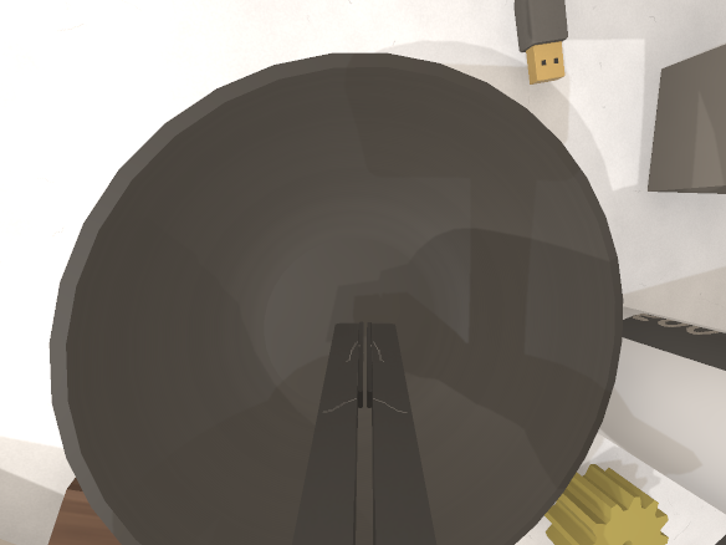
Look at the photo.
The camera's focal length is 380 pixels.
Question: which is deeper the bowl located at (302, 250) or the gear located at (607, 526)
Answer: The gear is further away.

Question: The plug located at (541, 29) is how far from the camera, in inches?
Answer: I'd estimate 5.3 inches.

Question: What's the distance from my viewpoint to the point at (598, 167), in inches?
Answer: Around 6.3 inches.

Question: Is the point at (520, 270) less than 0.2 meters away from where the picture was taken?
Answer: Yes.

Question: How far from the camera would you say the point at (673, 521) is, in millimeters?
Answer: It's roughly 199 millimeters from the lens.

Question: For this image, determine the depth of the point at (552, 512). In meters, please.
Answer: I'd say 0.174 meters.

